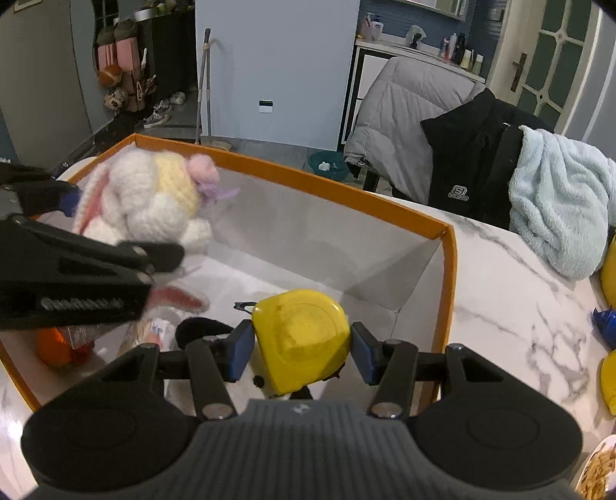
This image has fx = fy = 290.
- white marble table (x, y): 501,292
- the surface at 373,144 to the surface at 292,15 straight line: 1099 mm
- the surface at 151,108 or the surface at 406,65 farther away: The surface at 151,108
